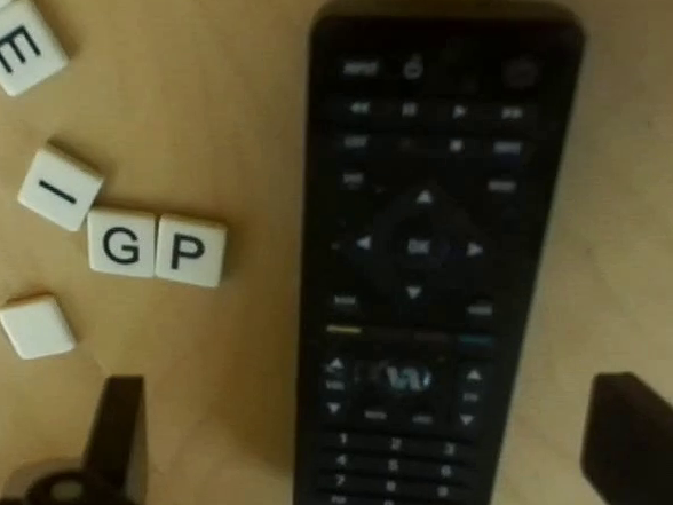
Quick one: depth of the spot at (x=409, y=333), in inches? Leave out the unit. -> 8.0
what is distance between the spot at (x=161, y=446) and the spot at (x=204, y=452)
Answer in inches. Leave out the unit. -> 0.6
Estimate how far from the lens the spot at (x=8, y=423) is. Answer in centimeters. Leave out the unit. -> 26.5
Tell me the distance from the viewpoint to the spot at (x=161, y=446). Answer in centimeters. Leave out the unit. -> 26.5
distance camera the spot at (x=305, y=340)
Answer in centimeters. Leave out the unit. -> 20.9
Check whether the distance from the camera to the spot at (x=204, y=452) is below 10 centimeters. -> no
